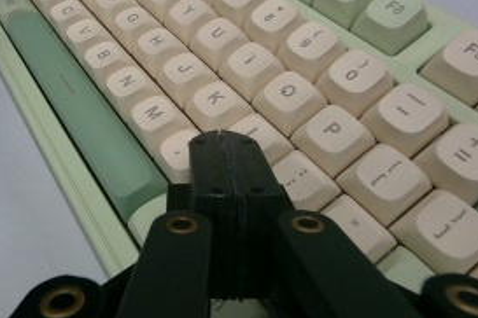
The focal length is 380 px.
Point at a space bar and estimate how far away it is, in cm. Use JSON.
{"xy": [128, 177], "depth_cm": 11.8}
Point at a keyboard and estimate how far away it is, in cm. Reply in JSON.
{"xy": [167, 35], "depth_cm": 14.8}
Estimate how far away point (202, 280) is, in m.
0.055
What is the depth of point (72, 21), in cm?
16.5
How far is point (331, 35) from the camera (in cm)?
12.6
